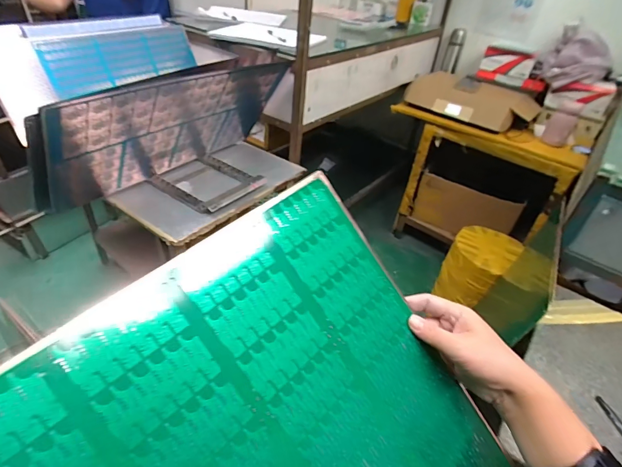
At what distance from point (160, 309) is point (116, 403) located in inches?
2.61

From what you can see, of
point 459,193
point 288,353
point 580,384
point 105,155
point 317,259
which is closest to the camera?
point 288,353

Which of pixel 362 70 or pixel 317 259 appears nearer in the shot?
pixel 317 259

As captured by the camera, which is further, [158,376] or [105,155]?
[105,155]

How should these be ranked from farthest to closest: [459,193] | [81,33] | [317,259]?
[459,193], [81,33], [317,259]

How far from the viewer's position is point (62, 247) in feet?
4.45

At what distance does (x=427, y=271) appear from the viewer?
56.41 inches

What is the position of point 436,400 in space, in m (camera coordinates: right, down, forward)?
(0.130, 0.173, 0.379)

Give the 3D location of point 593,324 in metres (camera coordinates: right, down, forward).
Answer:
(0.580, 0.186, 0.749)

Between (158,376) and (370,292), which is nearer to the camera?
(158,376)

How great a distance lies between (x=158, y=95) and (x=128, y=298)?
21.40 inches

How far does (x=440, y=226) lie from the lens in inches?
58.96

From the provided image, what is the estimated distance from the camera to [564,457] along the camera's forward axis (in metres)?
0.32

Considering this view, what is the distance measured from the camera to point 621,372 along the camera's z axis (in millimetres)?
657

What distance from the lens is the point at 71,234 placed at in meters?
1.34

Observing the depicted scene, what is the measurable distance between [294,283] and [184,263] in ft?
0.32

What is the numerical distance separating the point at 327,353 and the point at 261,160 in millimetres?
942

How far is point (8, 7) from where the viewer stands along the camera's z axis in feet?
3.77

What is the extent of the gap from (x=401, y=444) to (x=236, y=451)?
0.532 ft

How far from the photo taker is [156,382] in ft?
0.85

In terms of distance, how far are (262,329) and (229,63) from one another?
72.5 cm

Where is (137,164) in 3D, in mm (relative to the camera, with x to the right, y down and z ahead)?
(-405, -160, 855)

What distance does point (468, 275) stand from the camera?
1.13 metres
